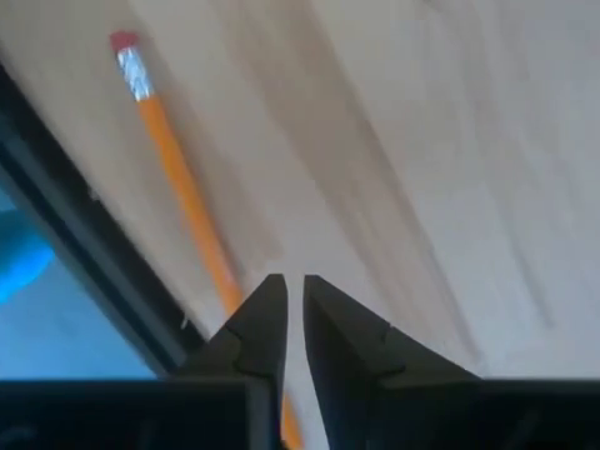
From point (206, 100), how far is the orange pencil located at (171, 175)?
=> About 2.8cm apart.
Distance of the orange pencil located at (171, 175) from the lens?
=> Roughly 13.7cm.
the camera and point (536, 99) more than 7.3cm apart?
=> Yes
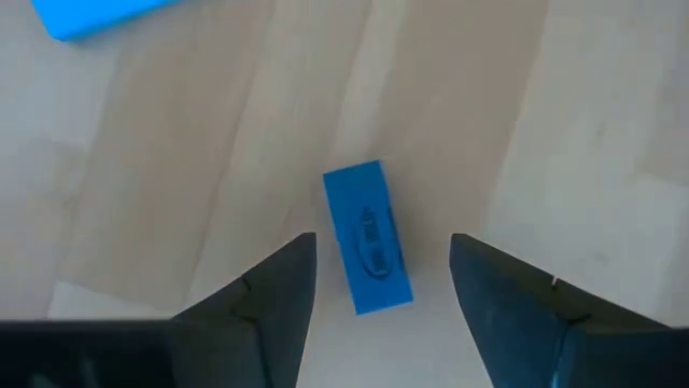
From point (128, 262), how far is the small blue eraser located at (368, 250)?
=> About 9.1cm apart.
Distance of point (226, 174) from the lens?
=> Roughly 13.1cm.
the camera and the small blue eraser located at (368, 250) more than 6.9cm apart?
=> Yes
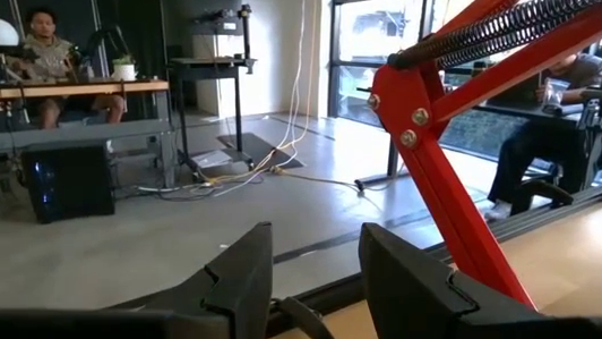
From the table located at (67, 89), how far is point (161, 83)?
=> About 52.0cm apart.
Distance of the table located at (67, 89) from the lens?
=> Roughly 199.9cm.
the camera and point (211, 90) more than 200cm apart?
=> Yes
